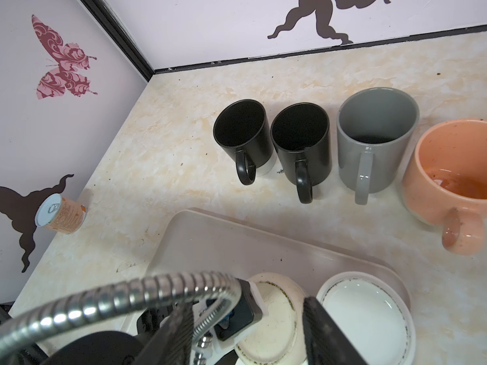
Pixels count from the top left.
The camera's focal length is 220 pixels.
**Question:** Without moving the gripper, would the orange mug seen at [470, 175] need to be moved left to get in line with it? (yes/no)
**Answer:** yes

**Question:** Toward the orange mug seen at [470, 175] in the image: is the plain white mug seen at [366, 325] moved up or down?
**Answer:** up

**Question:** The orange mug seen at [470, 175] is where the plain white mug seen at [366, 325] has to end up. Which way does it move, left or right?
**Answer:** right

